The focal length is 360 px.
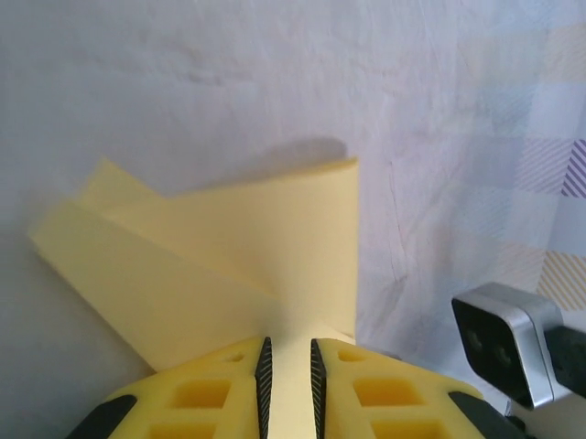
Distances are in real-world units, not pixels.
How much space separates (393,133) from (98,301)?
0.11 m

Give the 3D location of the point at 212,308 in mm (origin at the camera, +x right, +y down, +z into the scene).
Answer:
(-17, 20, 84)

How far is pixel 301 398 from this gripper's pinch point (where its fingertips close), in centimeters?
3.6

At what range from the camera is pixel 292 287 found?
105 millimetres

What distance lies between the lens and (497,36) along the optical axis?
0.609 feet

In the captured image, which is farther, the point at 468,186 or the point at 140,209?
the point at 468,186

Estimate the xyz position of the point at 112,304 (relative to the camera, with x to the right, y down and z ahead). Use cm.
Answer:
(-3.2, 1.5, 6.6)

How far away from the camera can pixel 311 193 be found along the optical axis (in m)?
0.10

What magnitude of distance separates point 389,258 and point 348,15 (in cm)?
9.0

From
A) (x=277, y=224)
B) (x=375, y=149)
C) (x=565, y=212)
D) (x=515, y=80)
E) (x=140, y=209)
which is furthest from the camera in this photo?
(x=565, y=212)

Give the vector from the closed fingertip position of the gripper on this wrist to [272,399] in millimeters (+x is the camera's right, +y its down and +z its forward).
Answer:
(-5, 18, 14)

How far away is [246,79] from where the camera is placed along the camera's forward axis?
0.08 meters

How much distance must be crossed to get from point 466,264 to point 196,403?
20.7cm

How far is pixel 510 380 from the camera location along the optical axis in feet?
0.48

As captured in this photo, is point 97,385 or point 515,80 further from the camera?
point 515,80

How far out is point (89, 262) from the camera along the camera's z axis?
0.201 feet

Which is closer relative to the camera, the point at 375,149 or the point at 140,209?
the point at 140,209

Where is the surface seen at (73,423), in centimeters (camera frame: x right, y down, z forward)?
(-3.9, 3.7, 6.5)

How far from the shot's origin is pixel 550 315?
5.42 inches

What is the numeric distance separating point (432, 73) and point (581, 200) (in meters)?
0.55

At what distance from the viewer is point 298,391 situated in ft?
0.39

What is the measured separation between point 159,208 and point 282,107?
3.8 centimetres

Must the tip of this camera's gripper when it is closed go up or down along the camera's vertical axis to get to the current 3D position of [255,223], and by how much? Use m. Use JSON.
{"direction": "up", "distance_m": 0.034}

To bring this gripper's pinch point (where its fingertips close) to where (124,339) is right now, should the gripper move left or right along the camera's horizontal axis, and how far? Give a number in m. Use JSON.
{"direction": "left", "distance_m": 0.032}

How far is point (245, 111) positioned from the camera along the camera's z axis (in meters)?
0.08

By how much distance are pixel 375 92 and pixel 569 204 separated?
58.6cm

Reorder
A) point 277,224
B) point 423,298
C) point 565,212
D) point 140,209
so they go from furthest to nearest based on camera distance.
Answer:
1. point 565,212
2. point 423,298
3. point 277,224
4. point 140,209
